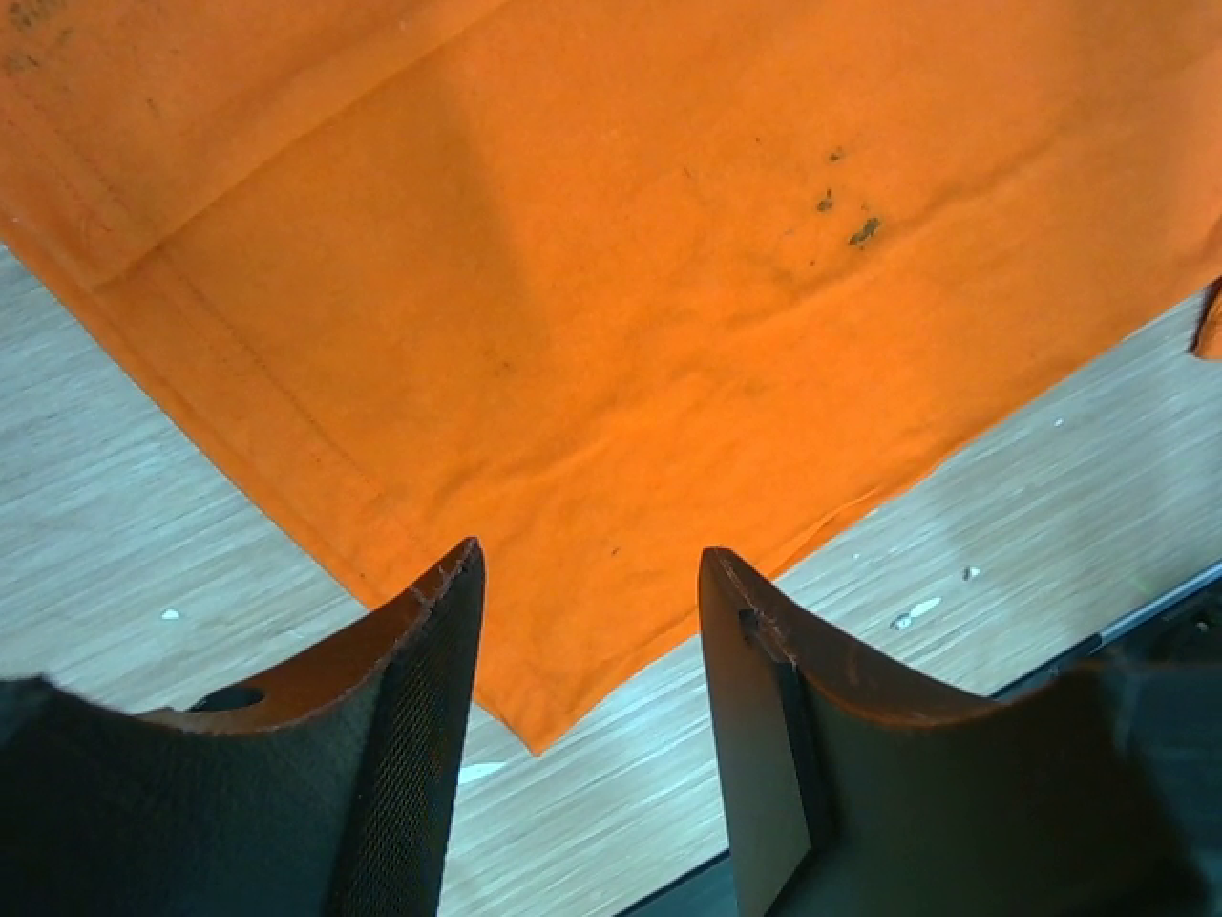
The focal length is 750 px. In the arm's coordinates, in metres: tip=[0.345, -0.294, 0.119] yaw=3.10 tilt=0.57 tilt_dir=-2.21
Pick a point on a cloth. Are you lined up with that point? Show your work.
Cloth: pixel (604, 287)
Where the gripper would land: (489, 400)
Gap right in the image ≈ 0.038 m
Gap up in the image ≈ 0.034 m
Image right, in the arm's axes = (cos(yaw), sin(yaw)) = (cos(3.10), sin(3.10)) = (-0.999, 0.042)
Image up, in the arm's axes = (-sin(yaw), cos(yaw)) = (-0.042, -0.999)
Move = gap right × image right + gap up × image up = 0.038 × (-0.999, 0.042) + 0.034 × (-0.042, -0.999) = (-0.039, -0.032) m
New position = tip + move = (0.345, -0.294) + (-0.039, -0.032) = (0.306, -0.326) m
Distance to move = √((-0.039)² + (-0.032)²) = 0.050 m
Lined up (within 0.02 m)? 0.050 ≥ 0.02, so no
